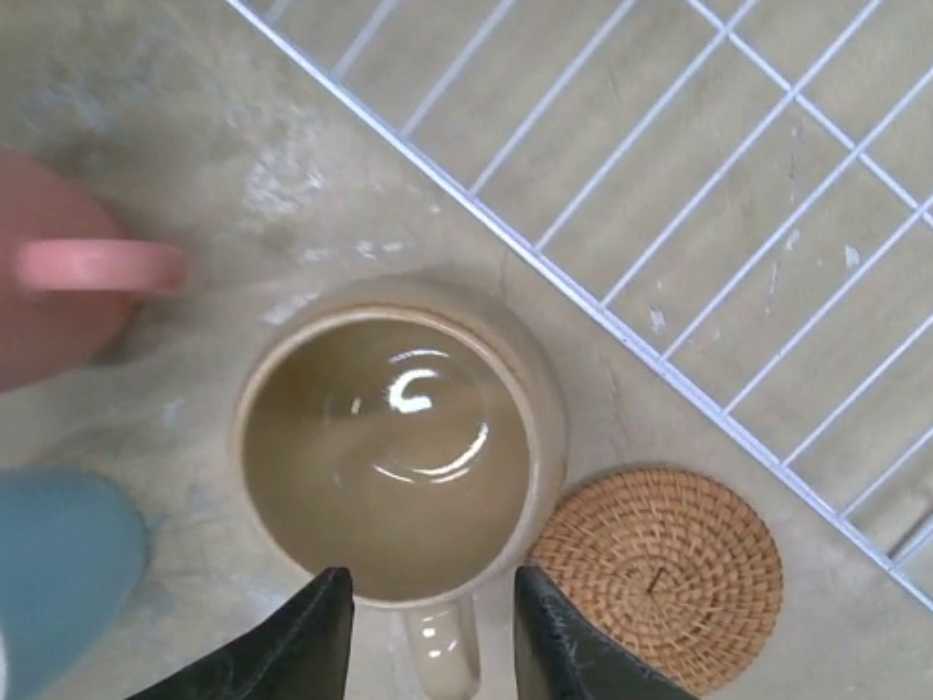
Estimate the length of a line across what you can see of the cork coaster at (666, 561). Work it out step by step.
Real span ≈ 9.5 cm
Opposite edges: (576, 493), (768, 637)
Apparent span = √((768 - 576)² + (637 - 493)²) = 240 px
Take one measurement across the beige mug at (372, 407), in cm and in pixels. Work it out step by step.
Real span ≈ 8.8 cm
Opposite edges: (289, 325), (522, 555)
Apparent span = √((522 - 289)² + (555 - 325)²) = 327 px
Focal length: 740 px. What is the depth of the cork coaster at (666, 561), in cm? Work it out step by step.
Depth = focal length · real span / apparent span = 740 · 9.5 / 240 = 29.3 cm
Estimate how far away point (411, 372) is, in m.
0.28
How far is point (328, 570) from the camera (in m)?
0.14
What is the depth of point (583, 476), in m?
0.28
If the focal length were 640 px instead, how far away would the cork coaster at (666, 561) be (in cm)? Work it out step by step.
Depth = focal length · real span / apparent span = 640 · 9.5 / 240 = 25.3 cm
